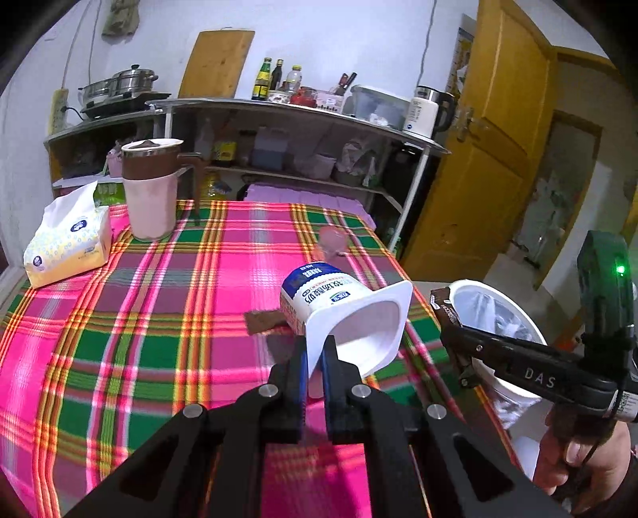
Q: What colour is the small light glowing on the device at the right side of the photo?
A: Bright green
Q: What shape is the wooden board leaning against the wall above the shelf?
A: The wooden board is roughly rectangular.
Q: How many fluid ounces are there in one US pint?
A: There are 16 US fluid ounces in one US pint.
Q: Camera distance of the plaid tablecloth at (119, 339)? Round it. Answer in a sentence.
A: The depth is 17 centimeters.
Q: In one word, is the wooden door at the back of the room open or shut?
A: Open
